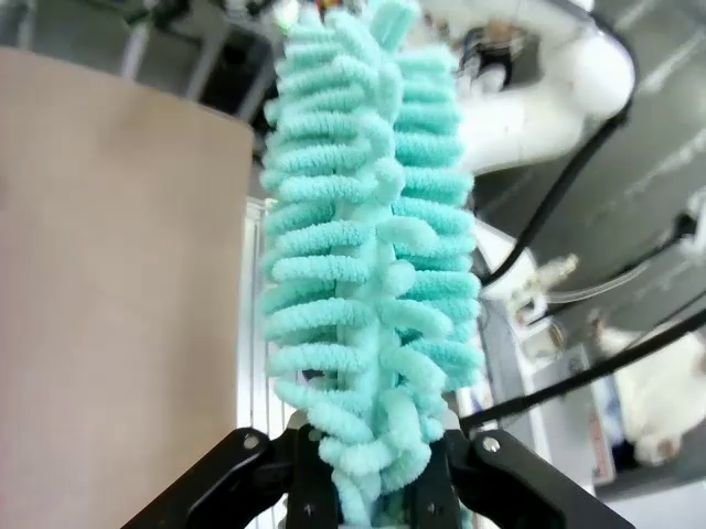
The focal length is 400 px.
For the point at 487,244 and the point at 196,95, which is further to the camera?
the point at 196,95

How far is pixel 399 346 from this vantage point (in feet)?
0.314

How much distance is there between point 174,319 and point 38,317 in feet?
0.620

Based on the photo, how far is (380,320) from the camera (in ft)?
0.316

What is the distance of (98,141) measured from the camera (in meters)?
0.536

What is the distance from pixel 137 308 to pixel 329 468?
47.2 centimetres

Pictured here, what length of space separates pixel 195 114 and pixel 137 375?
0.506m

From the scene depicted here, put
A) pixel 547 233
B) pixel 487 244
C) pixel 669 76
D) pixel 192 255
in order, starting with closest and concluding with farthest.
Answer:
1. pixel 192 255
2. pixel 487 244
3. pixel 669 76
4. pixel 547 233

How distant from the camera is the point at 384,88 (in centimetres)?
9.9

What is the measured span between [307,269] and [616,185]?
2.495 meters

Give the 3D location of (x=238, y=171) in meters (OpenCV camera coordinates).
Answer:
(-0.209, -0.181, 0.695)

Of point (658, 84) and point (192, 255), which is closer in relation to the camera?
point (192, 255)

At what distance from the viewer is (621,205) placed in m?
1.944

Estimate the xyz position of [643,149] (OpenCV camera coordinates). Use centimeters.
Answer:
(168.6, -70.3, 181.1)

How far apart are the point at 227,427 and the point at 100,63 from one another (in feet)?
7.161

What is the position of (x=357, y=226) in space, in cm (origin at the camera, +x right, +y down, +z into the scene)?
(0.1, -1.1, 9.6)

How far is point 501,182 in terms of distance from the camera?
2.731 metres

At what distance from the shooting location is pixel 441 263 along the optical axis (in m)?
0.106

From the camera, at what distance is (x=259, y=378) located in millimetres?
680

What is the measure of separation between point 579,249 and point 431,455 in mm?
2493

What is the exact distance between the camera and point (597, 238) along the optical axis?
81.79 inches

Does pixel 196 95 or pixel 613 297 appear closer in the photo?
pixel 196 95

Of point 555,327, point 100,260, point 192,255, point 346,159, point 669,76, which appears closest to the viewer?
point 346,159
